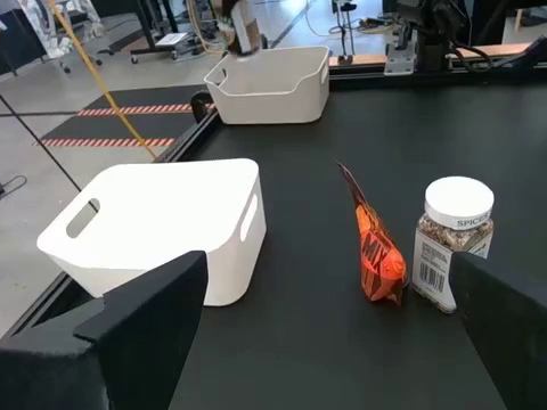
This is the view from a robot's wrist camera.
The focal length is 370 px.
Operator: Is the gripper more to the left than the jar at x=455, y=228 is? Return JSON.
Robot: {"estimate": true}
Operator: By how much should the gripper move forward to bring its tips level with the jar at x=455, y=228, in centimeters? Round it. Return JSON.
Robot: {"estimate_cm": 13}
